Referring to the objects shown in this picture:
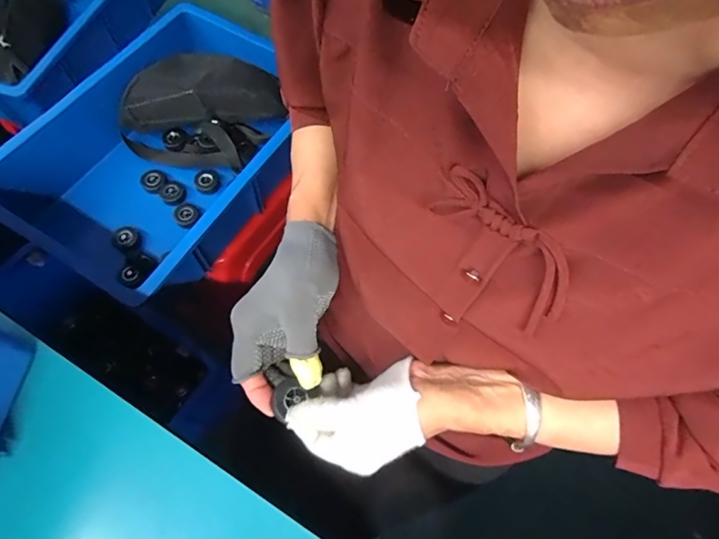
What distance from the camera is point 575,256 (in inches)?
8.59

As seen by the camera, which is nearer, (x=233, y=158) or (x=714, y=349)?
(x=714, y=349)

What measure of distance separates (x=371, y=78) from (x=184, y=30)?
58.1 centimetres

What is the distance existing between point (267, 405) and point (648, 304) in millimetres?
286

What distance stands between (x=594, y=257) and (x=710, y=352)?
0.083 meters

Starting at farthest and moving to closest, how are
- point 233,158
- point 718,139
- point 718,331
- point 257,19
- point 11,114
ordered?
point 257,19 → point 11,114 → point 233,158 → point 718,331 → point 718,139

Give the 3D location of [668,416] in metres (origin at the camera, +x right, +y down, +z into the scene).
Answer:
(0.223, 0.107, 0.302)

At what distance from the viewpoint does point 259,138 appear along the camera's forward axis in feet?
2.227

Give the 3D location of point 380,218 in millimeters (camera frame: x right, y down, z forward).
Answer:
(15, -36, 295)

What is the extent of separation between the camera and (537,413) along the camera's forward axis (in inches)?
12.58

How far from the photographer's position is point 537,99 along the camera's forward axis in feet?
0.636

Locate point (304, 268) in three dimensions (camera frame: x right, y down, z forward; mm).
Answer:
(-48, 0, 362)

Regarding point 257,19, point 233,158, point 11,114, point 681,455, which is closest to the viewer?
point 681,455

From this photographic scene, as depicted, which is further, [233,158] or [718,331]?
[233,158]

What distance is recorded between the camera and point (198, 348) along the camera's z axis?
2.469ft

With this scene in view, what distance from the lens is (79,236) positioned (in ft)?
2.213

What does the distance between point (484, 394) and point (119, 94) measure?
2.216 feet

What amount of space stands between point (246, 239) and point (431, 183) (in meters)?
0.456

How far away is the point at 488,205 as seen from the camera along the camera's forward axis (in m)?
0.228

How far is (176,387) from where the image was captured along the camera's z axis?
933 mm

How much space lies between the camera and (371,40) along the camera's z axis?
23.1 cm

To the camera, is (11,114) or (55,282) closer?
(11,114)

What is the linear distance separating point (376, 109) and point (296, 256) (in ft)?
0.509
